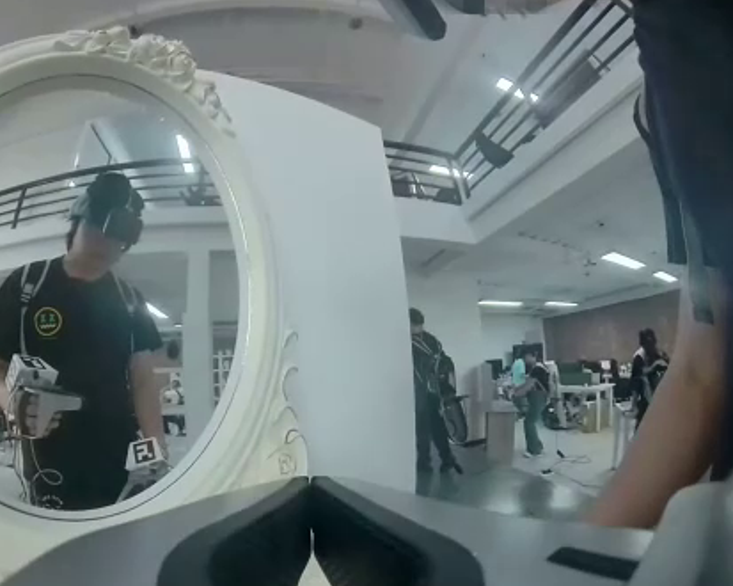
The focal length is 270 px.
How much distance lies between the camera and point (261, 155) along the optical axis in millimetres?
816

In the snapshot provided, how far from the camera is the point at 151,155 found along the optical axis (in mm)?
326

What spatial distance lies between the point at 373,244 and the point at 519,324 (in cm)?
500.9

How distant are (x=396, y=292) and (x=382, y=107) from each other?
4.09 m

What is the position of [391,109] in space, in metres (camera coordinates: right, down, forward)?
(0.464, -2.743, 3.857)

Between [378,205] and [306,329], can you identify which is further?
[378,205]

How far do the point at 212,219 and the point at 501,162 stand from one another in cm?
378.1

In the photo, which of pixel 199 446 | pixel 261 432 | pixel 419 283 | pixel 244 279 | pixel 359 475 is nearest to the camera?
pixel 199 446

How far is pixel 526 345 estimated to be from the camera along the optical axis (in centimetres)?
487.4

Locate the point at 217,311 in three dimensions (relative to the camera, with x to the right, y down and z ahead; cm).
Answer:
(-23.3, 2.3, 38.0)

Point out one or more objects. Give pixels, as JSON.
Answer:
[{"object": "oval mirror", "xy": [57, 285]}]

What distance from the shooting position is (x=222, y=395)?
33.7cm

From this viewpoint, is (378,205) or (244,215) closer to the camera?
(244,215)

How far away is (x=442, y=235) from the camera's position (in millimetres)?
3213

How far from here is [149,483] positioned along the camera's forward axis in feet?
0.66

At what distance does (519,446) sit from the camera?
329.5 centimetres

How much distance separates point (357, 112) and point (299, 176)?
4.02m

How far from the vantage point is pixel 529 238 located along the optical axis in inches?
145.01
